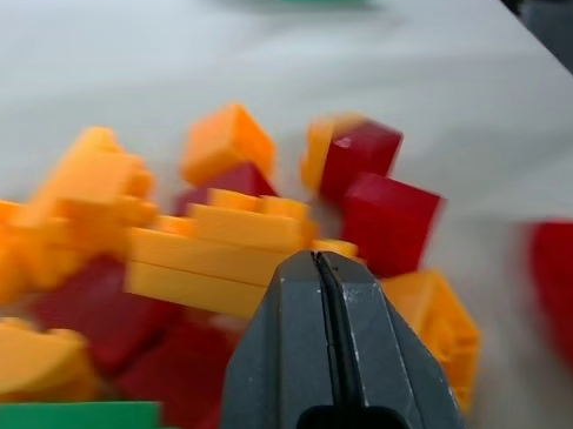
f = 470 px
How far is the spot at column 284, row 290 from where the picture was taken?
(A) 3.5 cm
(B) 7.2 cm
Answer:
B
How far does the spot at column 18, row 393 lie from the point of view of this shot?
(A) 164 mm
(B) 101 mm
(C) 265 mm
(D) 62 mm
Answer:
B
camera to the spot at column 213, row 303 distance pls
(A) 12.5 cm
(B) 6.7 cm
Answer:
A
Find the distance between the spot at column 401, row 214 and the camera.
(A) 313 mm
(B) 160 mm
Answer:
B
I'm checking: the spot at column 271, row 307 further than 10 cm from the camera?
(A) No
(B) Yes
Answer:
A
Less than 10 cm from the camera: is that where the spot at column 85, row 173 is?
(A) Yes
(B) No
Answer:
B
